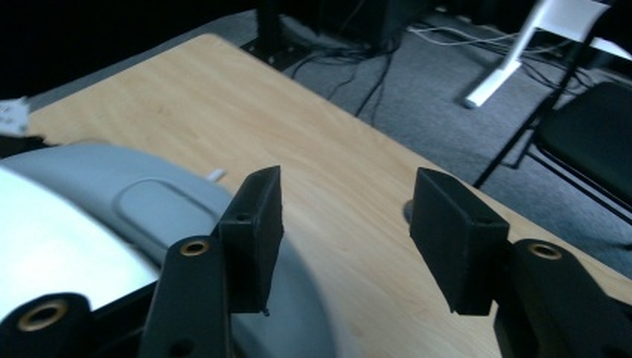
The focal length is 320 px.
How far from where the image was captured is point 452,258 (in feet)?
0.265

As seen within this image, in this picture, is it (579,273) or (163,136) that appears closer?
(579,273)

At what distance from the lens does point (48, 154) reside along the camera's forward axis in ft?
0.456

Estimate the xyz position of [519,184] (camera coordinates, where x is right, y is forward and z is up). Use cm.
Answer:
(76.5, 120.0, -1.7)

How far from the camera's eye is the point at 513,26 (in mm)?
1741

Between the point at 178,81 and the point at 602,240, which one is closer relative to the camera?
the point at 178,81

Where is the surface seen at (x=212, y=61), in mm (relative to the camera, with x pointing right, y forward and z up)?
(-188, 594, 217)

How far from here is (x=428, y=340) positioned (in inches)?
12.68

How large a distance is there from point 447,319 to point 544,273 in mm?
317

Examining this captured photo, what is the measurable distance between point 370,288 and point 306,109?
297 millimetres

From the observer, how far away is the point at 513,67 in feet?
5.227

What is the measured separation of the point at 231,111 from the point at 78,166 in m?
0.401

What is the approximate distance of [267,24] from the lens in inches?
59.03

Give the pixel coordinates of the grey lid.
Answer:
(90, 246)

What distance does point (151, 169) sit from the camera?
5.16 inches

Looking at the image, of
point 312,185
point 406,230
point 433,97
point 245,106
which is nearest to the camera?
point 406,230

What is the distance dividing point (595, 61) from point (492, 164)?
1.206 metres

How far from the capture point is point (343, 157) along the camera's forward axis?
464 millimetres
